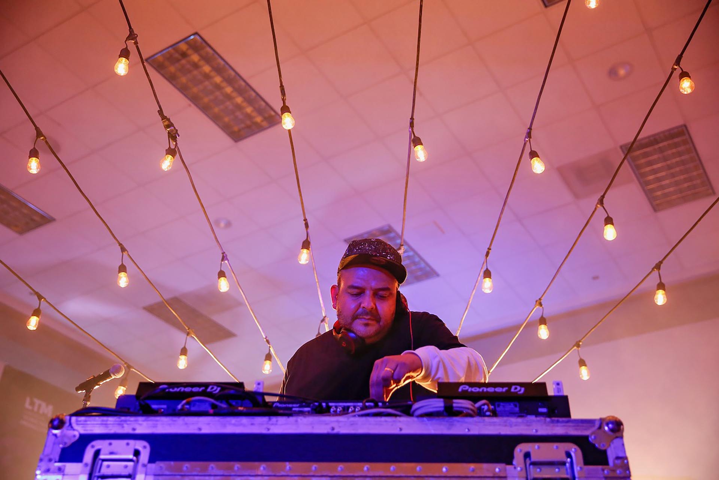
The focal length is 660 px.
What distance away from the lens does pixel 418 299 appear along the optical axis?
902 centimetres

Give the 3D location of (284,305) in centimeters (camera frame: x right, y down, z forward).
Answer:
(-106, 91, 919)

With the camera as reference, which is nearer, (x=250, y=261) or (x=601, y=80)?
(x=601, y=80)

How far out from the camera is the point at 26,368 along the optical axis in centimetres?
1034

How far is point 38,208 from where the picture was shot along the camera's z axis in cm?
732

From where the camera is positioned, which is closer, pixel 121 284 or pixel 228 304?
pixel 121 284

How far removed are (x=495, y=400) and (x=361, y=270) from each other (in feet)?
2.95

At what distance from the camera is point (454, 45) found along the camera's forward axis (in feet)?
17.8

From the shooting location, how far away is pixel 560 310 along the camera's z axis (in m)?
9.14

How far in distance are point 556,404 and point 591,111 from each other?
17.7ft

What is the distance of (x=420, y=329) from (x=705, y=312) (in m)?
7.77

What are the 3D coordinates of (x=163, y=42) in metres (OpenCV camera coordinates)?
(-1.61, -1.62, 5.39)

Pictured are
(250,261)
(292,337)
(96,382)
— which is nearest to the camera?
(96,382)

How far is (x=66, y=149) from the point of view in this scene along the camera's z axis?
6.42 meters

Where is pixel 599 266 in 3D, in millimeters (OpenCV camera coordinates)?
(3048, 337, 8312)

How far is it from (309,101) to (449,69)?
4.20ft

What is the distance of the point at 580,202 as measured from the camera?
722 cm

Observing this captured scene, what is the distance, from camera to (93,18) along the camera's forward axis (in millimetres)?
5184

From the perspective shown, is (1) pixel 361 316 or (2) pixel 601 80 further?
(2) pixel 601 80

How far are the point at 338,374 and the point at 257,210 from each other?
5.53 meters

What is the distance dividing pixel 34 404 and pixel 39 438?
23.1 inches

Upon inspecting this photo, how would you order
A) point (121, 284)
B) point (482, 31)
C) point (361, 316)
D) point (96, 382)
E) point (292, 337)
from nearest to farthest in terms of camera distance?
point (361, 316)
point (96, 382)
point (482, 31)
point (121, 284)
point (292, 337)

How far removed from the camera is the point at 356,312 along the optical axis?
6.73 ft
